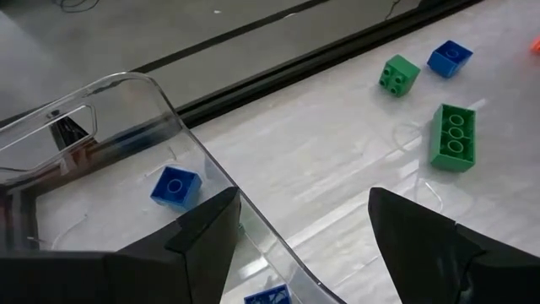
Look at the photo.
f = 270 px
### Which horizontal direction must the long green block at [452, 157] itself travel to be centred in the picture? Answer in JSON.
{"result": "left"}

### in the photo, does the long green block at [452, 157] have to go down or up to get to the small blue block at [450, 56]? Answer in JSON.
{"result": "up"}

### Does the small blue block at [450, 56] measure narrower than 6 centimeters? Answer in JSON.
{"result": true}

